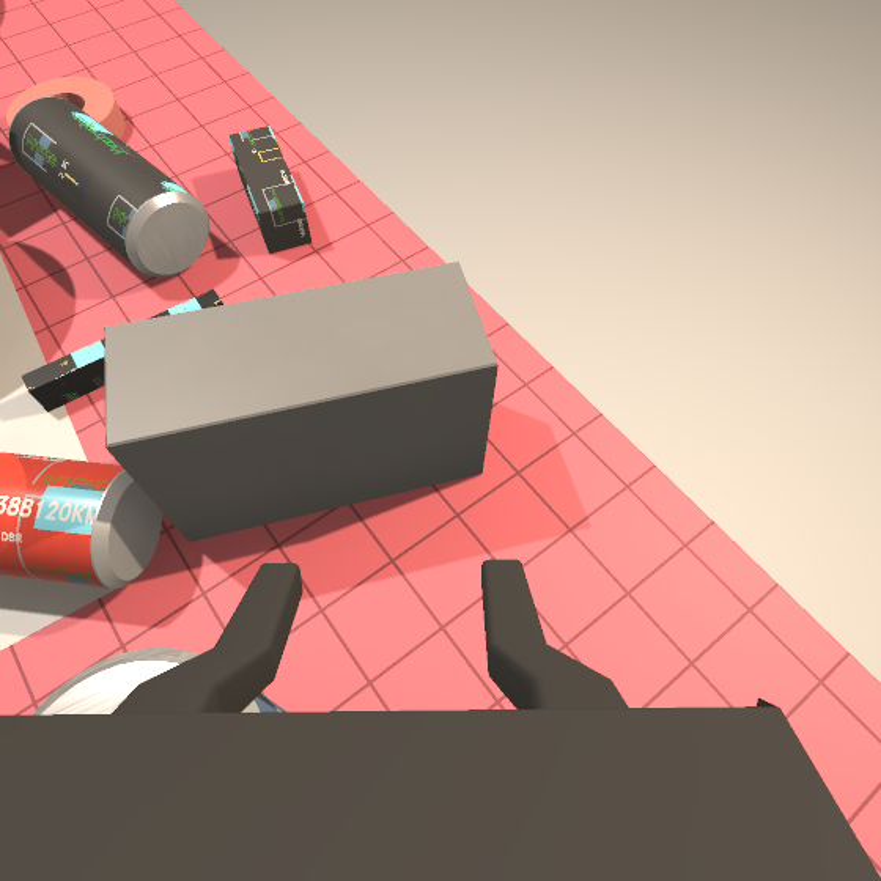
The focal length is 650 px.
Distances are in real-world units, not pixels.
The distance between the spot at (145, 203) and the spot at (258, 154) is 86 mm.
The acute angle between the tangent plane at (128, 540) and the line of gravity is 0 deg.
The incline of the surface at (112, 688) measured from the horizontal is 0 deg.
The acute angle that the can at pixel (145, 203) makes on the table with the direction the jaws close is 43 deg.
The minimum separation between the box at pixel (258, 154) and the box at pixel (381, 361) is 124 mm.
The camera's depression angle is 60 deg.
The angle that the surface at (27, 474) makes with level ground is 21 deg.
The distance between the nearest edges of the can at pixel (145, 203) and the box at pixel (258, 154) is 27 mm.
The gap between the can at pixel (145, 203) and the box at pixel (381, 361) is 109 mm.
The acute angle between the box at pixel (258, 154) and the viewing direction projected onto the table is 23 deg.
